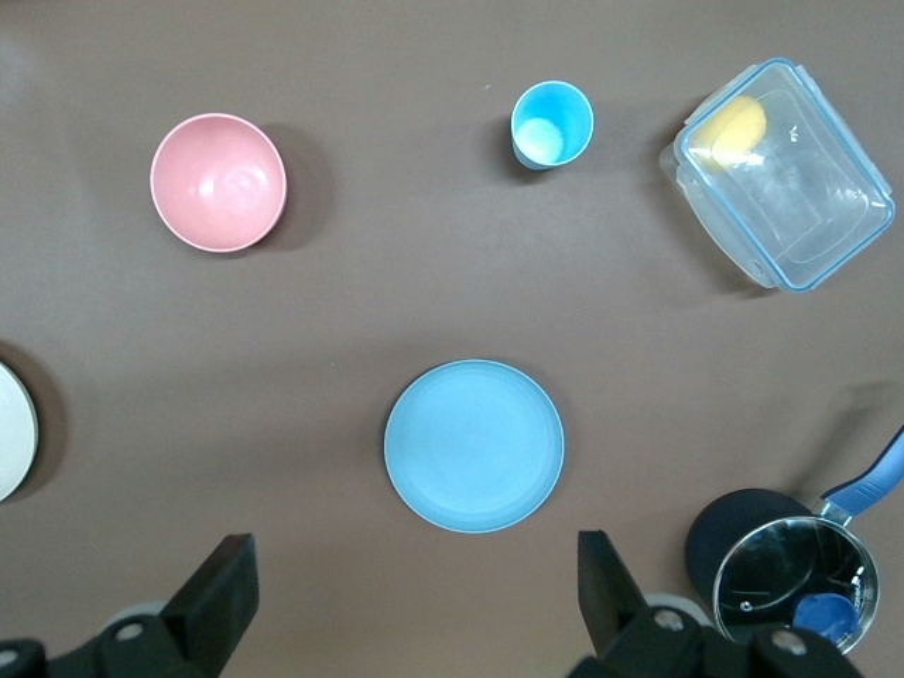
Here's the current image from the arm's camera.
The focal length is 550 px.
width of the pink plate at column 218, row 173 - 13.3 cm
